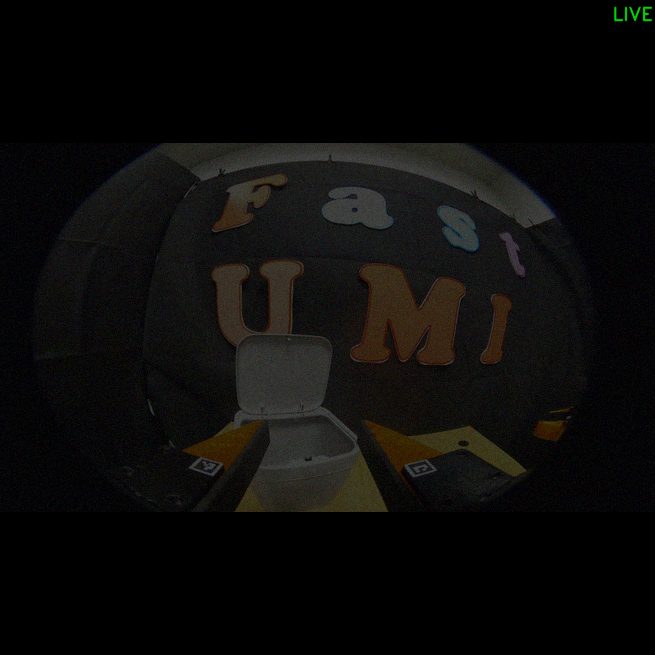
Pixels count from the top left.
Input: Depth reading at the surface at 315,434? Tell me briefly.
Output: Somewhere near 428mm.
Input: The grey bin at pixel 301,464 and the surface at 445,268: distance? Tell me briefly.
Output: Around 692mm, point to point.
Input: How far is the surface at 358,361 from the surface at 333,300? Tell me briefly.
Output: 215mm or so.
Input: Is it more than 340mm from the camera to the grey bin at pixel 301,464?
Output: no
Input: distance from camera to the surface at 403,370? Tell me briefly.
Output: Roughly 555mm.
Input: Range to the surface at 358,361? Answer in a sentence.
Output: I'd estimate 545mm.
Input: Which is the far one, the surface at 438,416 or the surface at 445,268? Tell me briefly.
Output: the surface at 438,416
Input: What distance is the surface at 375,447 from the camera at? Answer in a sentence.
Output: I'd estimate 91mm.
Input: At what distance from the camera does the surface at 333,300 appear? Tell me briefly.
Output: 526mm, roughly.
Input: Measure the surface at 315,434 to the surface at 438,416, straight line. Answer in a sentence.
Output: They're about 521mm apart.
